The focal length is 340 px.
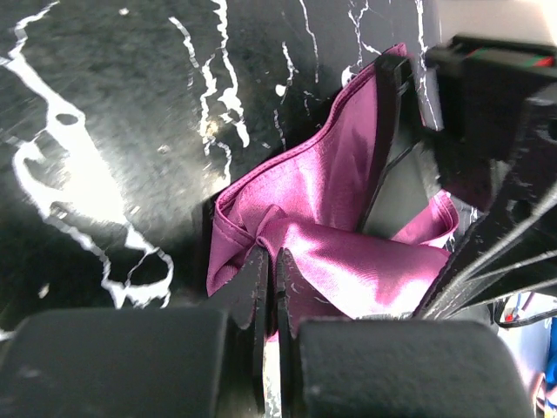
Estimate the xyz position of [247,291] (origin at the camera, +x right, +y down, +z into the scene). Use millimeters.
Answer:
(-9, 22, 95)

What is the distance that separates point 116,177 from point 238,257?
5.9 cm

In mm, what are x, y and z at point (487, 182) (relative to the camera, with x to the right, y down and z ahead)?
(108, -15, 175)

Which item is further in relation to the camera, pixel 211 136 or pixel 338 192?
pixel 338 192

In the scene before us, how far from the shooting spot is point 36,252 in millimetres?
108

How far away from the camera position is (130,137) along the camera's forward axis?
0.125m

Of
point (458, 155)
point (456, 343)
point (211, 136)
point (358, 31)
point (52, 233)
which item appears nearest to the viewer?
point (456, 343)

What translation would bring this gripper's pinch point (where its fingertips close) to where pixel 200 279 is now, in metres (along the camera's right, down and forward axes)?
(-0.033, 0.011, 0.001)

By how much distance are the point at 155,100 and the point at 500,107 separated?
13.9 centimetres

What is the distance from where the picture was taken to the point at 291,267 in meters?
0.122

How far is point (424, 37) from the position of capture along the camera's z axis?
261 millimetres

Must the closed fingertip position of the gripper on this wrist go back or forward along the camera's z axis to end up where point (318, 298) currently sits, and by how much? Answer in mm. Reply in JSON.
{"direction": "back", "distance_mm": 57}

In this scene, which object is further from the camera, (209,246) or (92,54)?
(209,246)

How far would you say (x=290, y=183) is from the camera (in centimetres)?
17.3

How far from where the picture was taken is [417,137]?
182 millimetres

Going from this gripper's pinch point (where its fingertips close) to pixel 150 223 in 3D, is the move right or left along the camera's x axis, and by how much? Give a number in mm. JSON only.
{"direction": "left", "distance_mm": 49}

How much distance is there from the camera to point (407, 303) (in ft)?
0.640

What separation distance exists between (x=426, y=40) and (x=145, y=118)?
0.775ft

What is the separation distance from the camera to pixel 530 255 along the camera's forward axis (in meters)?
0.148

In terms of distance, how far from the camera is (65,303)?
0.116 m

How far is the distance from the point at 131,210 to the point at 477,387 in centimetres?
12.3

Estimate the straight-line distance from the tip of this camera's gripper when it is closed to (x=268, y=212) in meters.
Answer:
0.024

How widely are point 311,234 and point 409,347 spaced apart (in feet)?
0.426

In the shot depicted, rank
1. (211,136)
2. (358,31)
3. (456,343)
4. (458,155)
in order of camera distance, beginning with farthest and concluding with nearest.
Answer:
(358,31) → (458,155) → (211,136) → (456,343)

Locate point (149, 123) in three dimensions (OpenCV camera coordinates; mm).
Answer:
(-50, -34, 129)

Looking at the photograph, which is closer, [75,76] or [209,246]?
[75,76]
